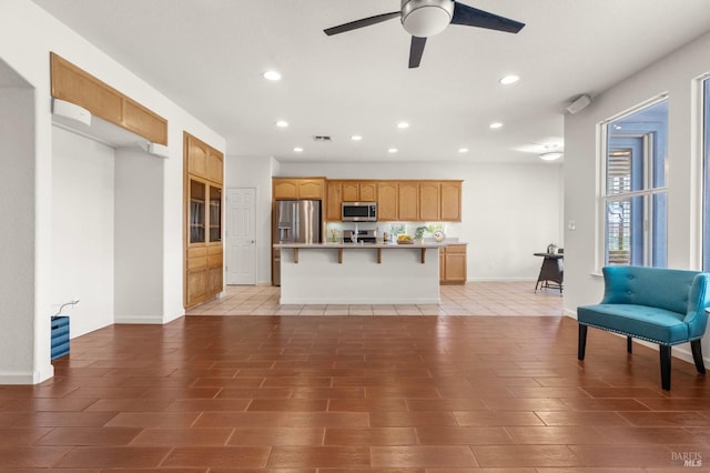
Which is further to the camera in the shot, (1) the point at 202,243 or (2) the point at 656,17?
(1) the point at 202,243

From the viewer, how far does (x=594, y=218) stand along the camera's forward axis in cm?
433

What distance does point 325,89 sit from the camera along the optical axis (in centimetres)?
407

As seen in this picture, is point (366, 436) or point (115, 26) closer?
point (366, 436)

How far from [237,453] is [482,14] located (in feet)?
8.92

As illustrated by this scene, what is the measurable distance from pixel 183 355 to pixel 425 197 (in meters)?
6.10

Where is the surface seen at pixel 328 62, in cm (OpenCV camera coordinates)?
(-25, -164, 343)

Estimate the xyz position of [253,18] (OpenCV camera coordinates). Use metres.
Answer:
(-0.76, -1.63, 2.72)

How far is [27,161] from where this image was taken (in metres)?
2.56

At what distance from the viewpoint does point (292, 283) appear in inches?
219

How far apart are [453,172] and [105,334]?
7203 mm

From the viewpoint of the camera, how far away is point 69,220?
11.9 feet

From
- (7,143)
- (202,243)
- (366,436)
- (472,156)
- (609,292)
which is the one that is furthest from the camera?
(472,156)

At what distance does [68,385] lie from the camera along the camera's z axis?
2.57 meters

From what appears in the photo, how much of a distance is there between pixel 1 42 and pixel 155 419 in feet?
8.35

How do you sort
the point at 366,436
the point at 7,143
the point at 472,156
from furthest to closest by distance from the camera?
the point at 472,156
the point at 7,143
the point at 366,436

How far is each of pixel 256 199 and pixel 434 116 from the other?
4.23 m

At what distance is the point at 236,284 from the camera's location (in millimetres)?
7672

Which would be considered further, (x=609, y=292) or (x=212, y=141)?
(x=212, y=141)

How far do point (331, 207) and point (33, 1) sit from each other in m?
5.91

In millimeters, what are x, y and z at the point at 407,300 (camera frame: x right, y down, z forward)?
(807, 977, 5574)

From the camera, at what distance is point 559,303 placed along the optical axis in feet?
18.9

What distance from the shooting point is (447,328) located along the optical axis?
4.21 m
